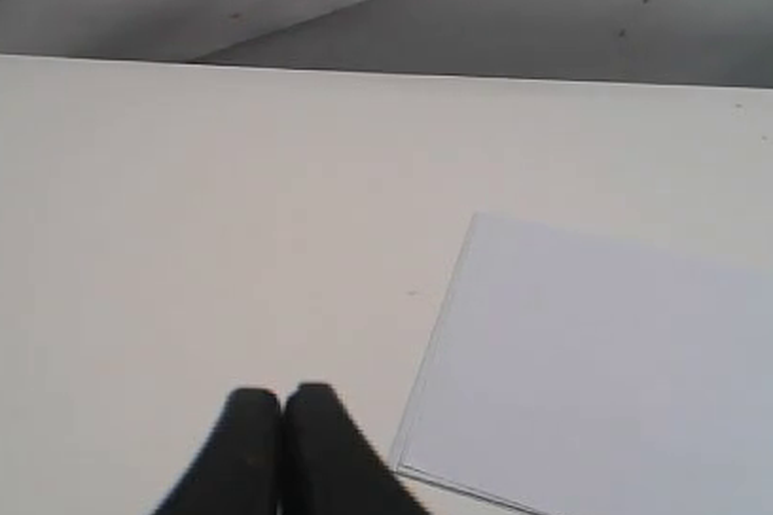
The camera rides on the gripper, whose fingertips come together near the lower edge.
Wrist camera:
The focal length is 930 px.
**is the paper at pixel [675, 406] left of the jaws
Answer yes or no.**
no

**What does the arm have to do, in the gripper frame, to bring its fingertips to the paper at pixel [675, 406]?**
right by 7.0 inches, down by 5.7 inches and forward by 10.5 inches

